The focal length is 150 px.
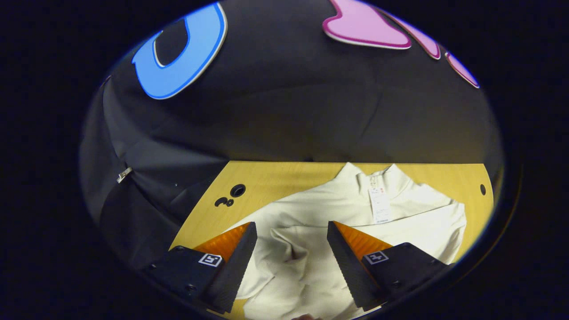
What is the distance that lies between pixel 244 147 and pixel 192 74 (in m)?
0.268

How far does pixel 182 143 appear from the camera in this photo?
0.407 meters

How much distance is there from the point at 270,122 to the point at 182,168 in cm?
52.1

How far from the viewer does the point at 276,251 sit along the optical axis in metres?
0.238

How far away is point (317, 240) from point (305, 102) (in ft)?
0.941

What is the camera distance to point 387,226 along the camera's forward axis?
0.202 meters

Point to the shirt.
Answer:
(400, 222)

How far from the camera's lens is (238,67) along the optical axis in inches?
6.33

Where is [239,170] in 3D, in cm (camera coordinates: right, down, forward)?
(-15.7, 2.4, 46.3)

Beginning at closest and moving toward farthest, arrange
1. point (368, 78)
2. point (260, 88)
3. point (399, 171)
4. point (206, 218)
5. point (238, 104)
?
1. point (368, 78)
2. point (260, 88)
3. point (238, 104)
4. point (399, 171)
5. point (206, 218)

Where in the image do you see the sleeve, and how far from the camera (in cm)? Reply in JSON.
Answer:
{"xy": [289, 249], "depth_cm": 23.2}

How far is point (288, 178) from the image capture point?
1.273 feet

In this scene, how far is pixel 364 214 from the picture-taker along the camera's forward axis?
24.7 cm

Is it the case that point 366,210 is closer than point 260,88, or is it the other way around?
point 260,88

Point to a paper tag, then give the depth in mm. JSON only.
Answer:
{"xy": [380, 204], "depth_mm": 245}

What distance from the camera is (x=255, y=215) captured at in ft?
1.010

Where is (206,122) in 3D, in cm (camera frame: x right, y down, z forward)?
(-19.6, -11.9, 29.8)

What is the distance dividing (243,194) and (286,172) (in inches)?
5.67

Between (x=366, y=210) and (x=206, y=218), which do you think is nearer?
(x=366, y=210)

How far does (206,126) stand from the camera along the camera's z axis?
1.030ft
